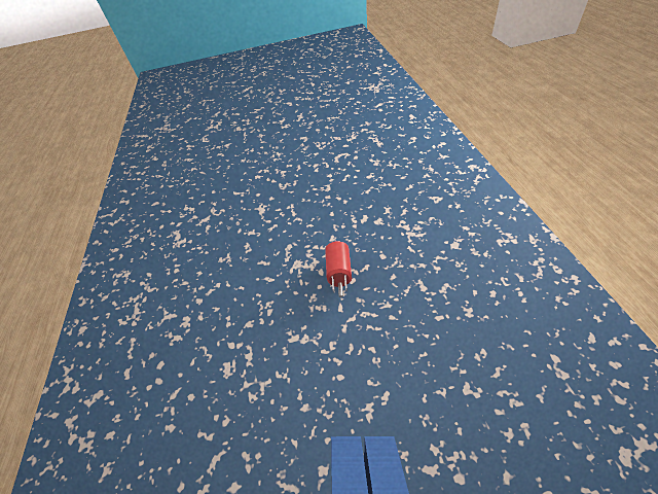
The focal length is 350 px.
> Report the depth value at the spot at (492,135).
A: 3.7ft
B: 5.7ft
B
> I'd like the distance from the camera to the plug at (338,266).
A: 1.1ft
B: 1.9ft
A
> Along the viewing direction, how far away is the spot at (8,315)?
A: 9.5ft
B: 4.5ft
B
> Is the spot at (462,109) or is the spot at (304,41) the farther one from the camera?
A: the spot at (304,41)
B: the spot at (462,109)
B
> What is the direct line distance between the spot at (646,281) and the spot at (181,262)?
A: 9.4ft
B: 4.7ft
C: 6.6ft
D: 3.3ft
B
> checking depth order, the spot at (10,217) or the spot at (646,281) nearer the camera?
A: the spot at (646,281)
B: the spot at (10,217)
A
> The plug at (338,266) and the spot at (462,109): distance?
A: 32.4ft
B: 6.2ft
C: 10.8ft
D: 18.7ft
B
